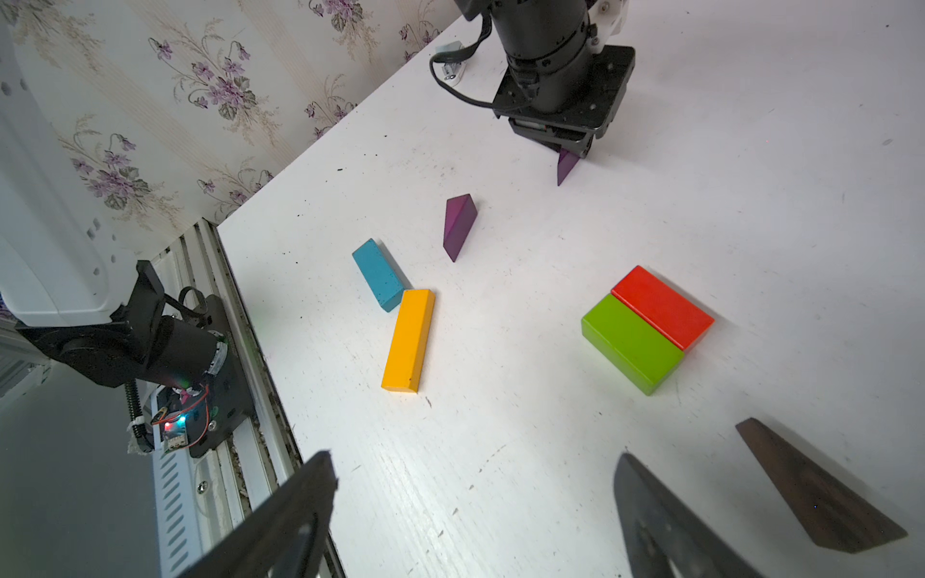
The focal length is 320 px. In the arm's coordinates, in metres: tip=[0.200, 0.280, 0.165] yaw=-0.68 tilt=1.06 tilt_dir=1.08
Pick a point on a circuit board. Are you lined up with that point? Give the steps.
Circuit board: pixel (174, 432)
Where the gripper would land if it went straight down: (540, 494)
Gap right in the picture ≈ -0.357 m
Gap up in the picture ≈ 0.049 m
Picture right, in the arm's axes = (cos(yaw), sin(yaw)) = (cos(-0.68), sin(-0.68)) = (0.778, -0.629)
Picture up, in the arm's axes = (-sin(yaw), cos(yaw)) = (0.629, 0.778)
Move = gap right * picture right + gap up * picture up = -0.357 * (0.778, -0.629) + 0.049 * (0.629, 0.778) = (-0.247, 0.263) m
New position = tip + move = (0.200, 0.280) + (-0.247, 0.263) = (-0.047, 0.543) m
Distance to move = sqrt((-0.247)^2 + 0.263^2) = 0.361 m
Lined up (within 0.02 m)? 0.361 >= 0.02, so no
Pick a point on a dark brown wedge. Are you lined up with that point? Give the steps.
Dark brown wedge: pixel (821, 492)
Where the gripper would land if it went straight down: (540, 494)
Gap right in the picture ≈ 0.141 m
Gap up in the picture ≈ -0.002 m
Picture right, in the arm's axes = (cos(yaw), sin(yaw)) = (cos(-0.68), sin(-0.68)) = (0.778, -0.629)
Picture up, in the arm's axes = (-sin(yaw), cos(yaw)) = (0.629, 0.778)
Move = gap right * picture right + gap up * picture up = 0.141 * (0.778, -0.629) + (-0.002) * (0.629, 0.778) = (0.108, -0.090) m
New position = tip + move = (0.200, 0.280) + (0.108, -0.090) = (0.308, 0.190) m
Distance to move = sqrt(0.108^2 + (-0.090)^2) = 0.141 m
Lined up (within 0.02 m)? 0.141 >= 0.02, so no
